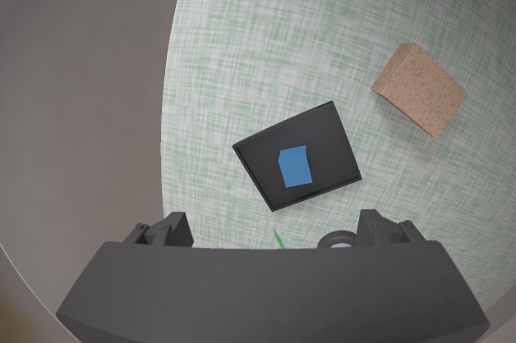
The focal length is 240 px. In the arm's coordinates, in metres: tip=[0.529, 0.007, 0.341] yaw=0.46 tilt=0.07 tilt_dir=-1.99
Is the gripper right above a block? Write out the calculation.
Block: at (295, 166)
Spot straight below the gripper: (290, 115)
Error right in the picture ≈ 0.008 m
Error up in the picture ≈ -0.061 m
Picture right, in the arm's axes = (cos(yaw), sin(yaw)) = (cos(0.46), sin(0.46)) = (0.896, 0.444)
Picture up, in the arm's axes = (-sin(yaw), cos(yaw)) = (-0.444, 0.896)
Move = error right * picture right + error up * picture up = 0.008 * (0.896, 0.444) + (-0.061) * (-0.444, 0.896) = (0.034, -0.051) m
New position = tip + move = (0.529, 0.007) + (0.034, -0.051) = (0.563, -0.044) m
Distance to move = sqrt(0.034^2 + (-0.051)^2) = 0.061 m
Lined up (within 0.02 m)? 0.061 >= 0.02, so no
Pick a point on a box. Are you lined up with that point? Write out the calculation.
Box: at (420, 89)
Spot straight below the gripper: (290, 115)
Error right in the picture ≈ 0.167 m
Error up in the picture ≈ 0.059 m
Picture right, in the arm's axes = (cos(yaw), sin(yaw)) = (cos(0.46), sin(0.46)) = (0.896, 0.444)
Picture up, in the arm's axes = (-sin(yaw), cos(yaw)) = (-0.444, 0.896)
Move = error right * picture right + error up * picture up = 0.167 * (0.896, 0.444) + 0.059 * (-0.444, 0.896) = (0.123, 0.127) m
New position = tip + move = (0.529, 0.007) + (0.123, 0.127) = (0.652, 0.134) m
Distance to move = sqrt(0.123^2 + 0.127^2) = 0.177 m
Lined up (within 0.02 m)? 0.177 >= 0.02, so no
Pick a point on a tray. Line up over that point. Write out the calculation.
Tray: at (321, 152)
Spot straight below the gripper: (290, 115)
Error right in the picture ≈ 0.047 m
Error up in the picture ≈ -0.056 m
Picture right, in the arm's axes = (cos(yaw), sin(yaw)) = (cos(0.46), sin(0.46)) = (0.896, 0.444)
Picture up, in the arm's axes = (-sin(yaw), cos(yaw)) = (-0.444, 0.896)
Move = error right * picture right + error up * picture up = 0.047 * (0.896, 0.444) + (-0.056) * (-0.444, 0.896) = (0.067, -0.029) m
New position = tip + move = (0.529, 0.007) + (0.067, -0.029) = (0.596, -0.022) m
Distance to move = sqrt(0.067^2 + (-0.029)^2) = 0.073 m
Lined up before moving (within 0.02 m)? 0.073 >= 0.02, so no
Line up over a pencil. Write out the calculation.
Pencil: at (278, 240)
Spot straight below the gripper: (290, 115)
Error right in the picture ≈ -0.024 m
Error up in the picture ≈ -0.235 m
Picture right, in the arm's axes = (cos(yaw), sin(yaw)) = (cos(0.46), sin(0.46)) = (0.896, 0.444)
Picture up, in the arm's axes = (-sin(yaw), cos(yaw)) = (-0.444, 0.896)
Move = error right * picture right + error up * picture up = -0.024 * (0.896, 0.444) + (-0.235) * (-0.444, 0.896) = (0.083, -0.221) m
New position = tip + move = (0.529, 0.007) + (0.083, -0.221) = (0.612, -0.214) m
Distance to move = sqrt(0.083^2 + (-0.221)^2) = 0.236 m
Lined up before moving (within 0.02 m)? 0.236 >= 0.02, so no
